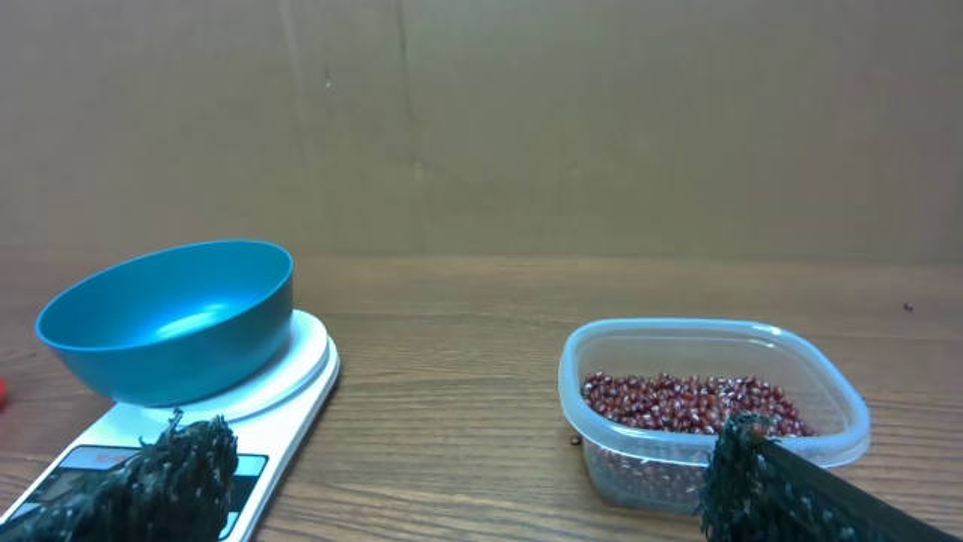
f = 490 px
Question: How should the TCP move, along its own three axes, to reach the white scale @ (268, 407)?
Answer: 150 mm left, 163 mm down, 202 mm forward

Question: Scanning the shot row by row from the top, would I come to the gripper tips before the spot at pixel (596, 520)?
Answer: yes

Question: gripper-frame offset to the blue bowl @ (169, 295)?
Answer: 270 mm left, 126 mm down, 301 mm forward

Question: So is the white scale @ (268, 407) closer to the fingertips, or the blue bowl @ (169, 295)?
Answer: white scale

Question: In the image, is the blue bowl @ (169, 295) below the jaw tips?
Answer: no

